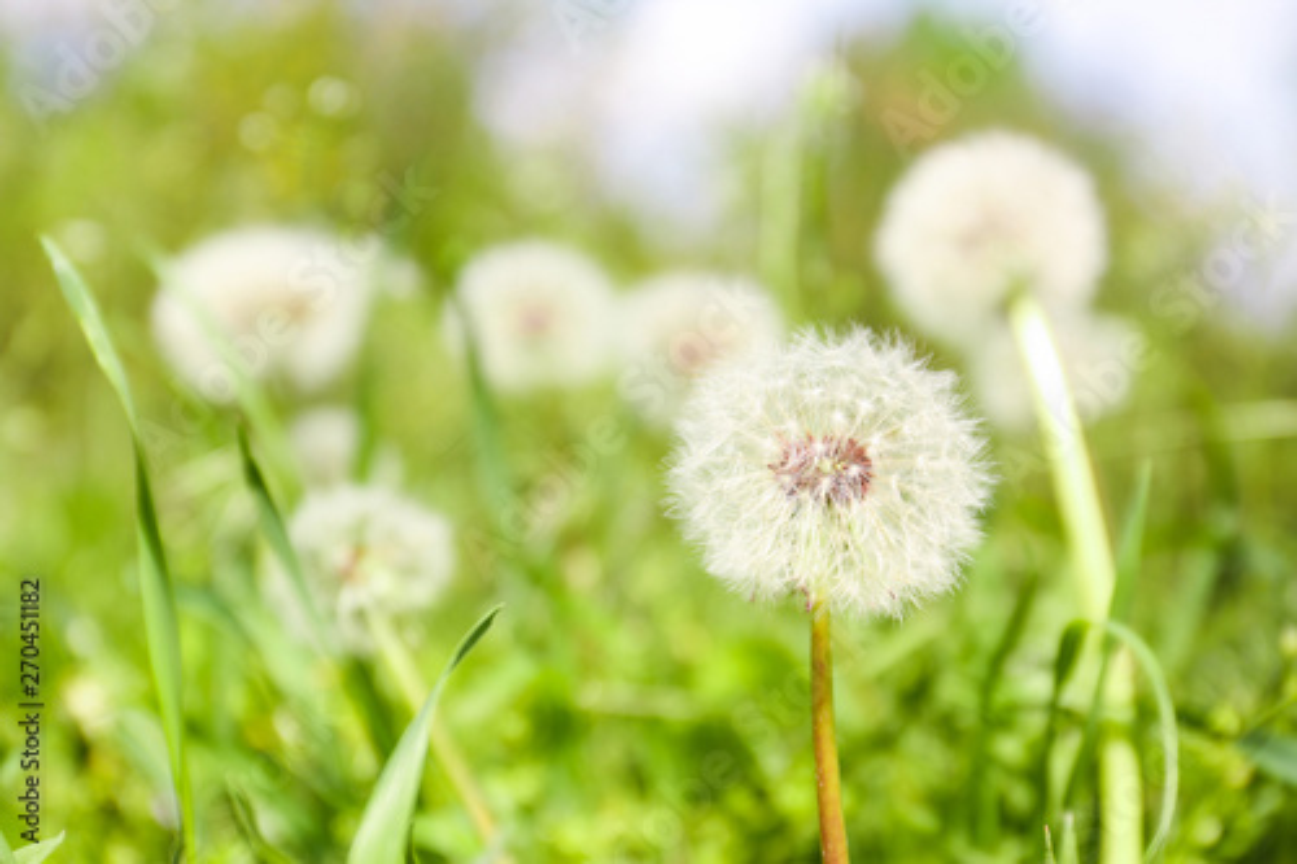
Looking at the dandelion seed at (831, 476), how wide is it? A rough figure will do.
approximately 0.04m

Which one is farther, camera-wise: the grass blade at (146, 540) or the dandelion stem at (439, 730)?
the dandelion stem

